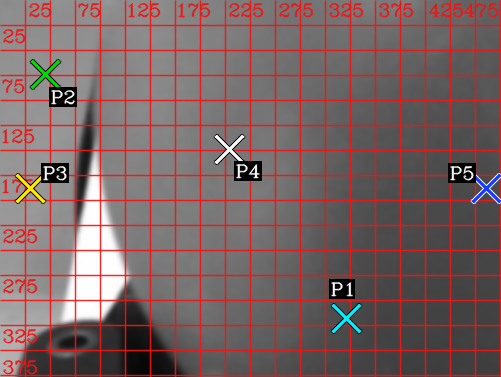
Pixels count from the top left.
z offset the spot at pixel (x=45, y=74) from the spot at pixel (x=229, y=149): 1409 mm
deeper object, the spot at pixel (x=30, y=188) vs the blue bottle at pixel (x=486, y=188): the spot at pixel (x=30, y=188)
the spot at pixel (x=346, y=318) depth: 55 mm
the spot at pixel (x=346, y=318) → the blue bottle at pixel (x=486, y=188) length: 18 mm
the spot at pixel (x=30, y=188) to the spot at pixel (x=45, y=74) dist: 369 mm
